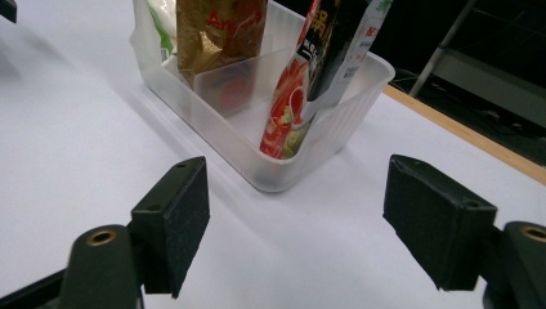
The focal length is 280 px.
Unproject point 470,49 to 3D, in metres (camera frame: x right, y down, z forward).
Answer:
(1.117, -0.591, 1.564)

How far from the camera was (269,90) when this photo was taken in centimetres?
32.5

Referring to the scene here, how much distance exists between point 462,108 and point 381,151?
6.072 ft

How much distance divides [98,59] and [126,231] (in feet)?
1.137

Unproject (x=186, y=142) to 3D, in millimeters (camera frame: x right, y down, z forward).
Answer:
(-82, -12, 267)

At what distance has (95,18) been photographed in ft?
1.312

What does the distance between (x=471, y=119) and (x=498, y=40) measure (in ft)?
1.482

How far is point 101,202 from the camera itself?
8.25 inches

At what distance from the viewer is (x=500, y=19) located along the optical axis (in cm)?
133.6

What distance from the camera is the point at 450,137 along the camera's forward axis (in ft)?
1.155

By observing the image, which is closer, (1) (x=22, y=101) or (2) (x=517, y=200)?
(1) (x=22, y=101)

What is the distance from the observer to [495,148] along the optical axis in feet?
1.274

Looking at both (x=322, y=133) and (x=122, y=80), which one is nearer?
(x=322, y=133)

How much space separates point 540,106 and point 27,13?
184.6 cm

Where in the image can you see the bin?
(322, 138)

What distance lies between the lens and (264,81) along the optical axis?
305mm

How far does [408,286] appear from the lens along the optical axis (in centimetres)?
20.5

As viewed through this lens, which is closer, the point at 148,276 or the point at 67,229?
the point at 148,276
